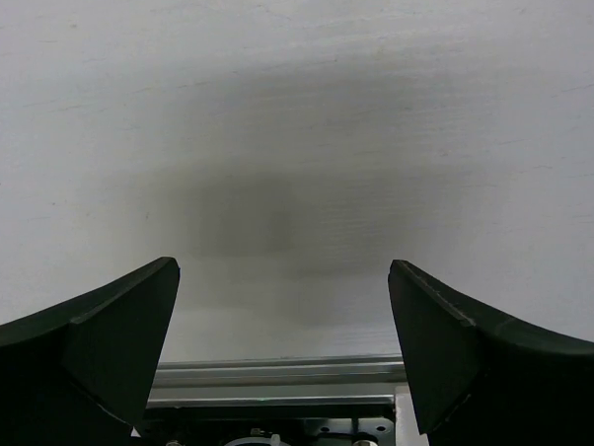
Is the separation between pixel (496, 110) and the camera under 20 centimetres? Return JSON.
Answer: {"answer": true}
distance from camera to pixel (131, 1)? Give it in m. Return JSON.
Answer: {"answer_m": 0.143}
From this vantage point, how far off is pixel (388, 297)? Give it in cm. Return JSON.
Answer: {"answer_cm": 21.5}
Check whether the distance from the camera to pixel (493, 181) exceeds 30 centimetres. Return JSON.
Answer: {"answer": false}
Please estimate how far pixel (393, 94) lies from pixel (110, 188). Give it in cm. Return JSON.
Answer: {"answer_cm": 14.0}
